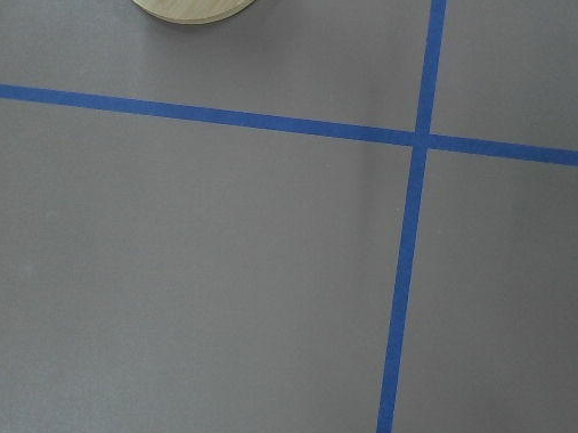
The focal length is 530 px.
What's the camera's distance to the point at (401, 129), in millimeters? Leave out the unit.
359

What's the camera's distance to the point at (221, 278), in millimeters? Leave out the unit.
365

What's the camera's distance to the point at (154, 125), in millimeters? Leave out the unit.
375

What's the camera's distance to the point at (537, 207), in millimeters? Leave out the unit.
349

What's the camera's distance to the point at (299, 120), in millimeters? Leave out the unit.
365

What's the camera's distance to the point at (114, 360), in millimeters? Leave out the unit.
370

